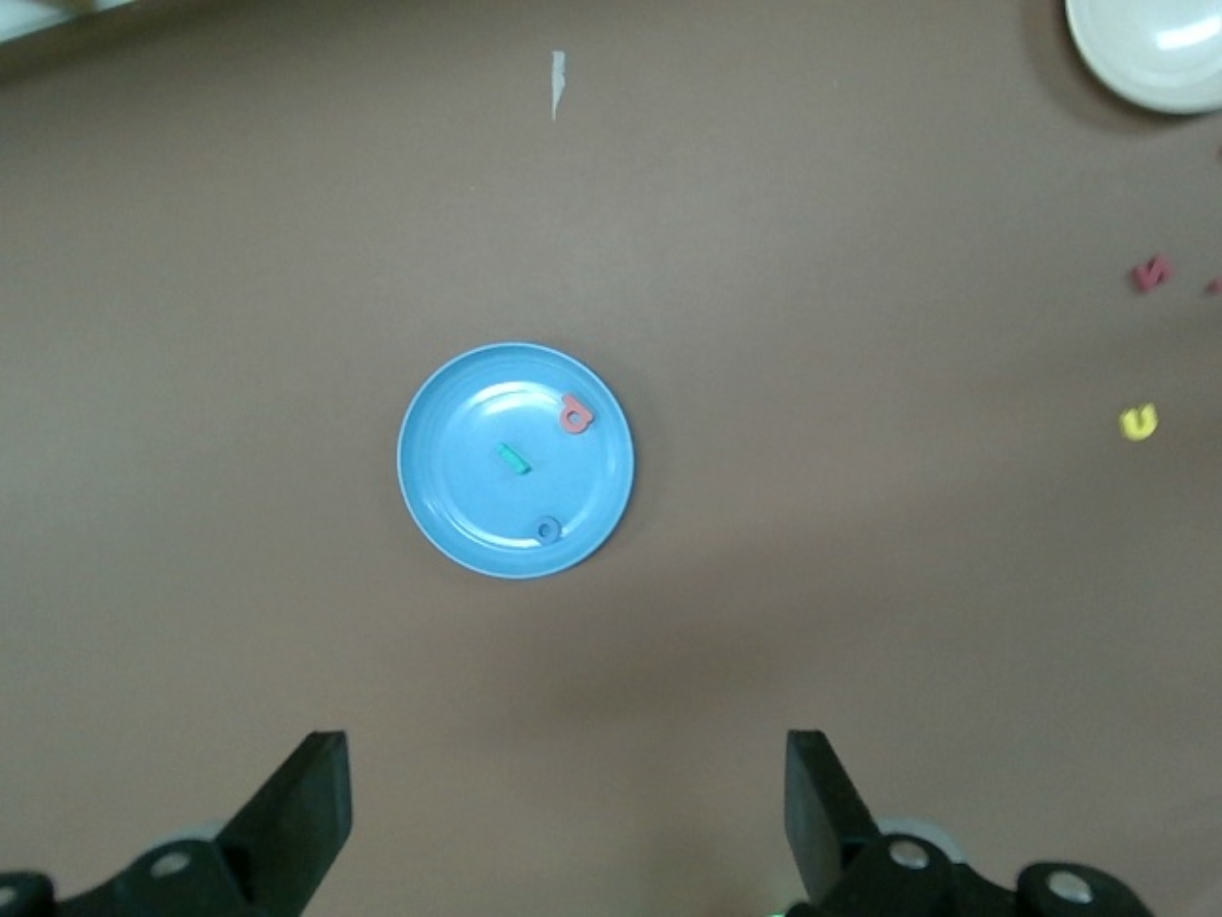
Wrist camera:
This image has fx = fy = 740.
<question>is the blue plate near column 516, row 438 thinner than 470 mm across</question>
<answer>yes</answer>
